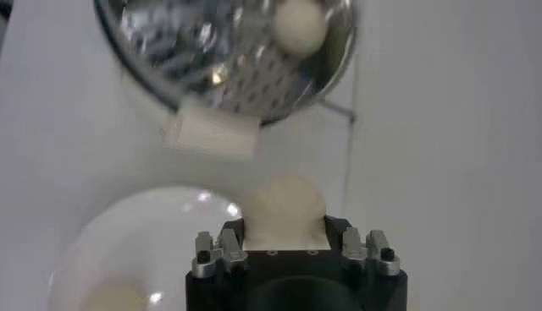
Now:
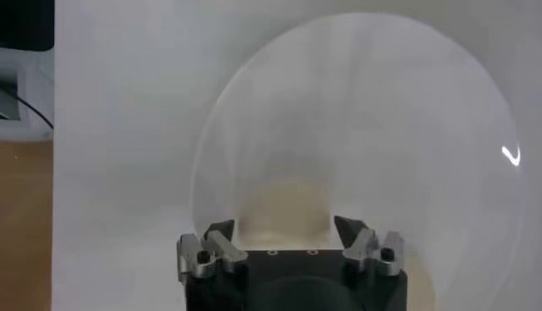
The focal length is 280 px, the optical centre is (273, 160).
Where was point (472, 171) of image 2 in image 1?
hidden
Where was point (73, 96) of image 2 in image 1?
out of view
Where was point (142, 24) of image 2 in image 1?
[38, 169]
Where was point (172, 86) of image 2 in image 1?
[53, 209]
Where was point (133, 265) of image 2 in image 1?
out of view
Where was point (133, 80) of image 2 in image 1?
[24, 205]
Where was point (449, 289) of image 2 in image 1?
out of view
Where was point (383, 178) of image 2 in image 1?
[190, 267]
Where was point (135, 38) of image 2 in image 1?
[31, 178]
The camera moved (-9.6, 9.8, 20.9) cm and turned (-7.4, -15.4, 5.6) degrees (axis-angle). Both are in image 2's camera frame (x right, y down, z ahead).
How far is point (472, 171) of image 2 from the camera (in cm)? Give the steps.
Same point in image 1: hidden, so can't triangulate
Depth ≈ 27.2 cm
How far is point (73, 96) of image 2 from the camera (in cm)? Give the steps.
Same point in image 1: out of view, so can't triangulate
Depth ≈ 22.1 cm
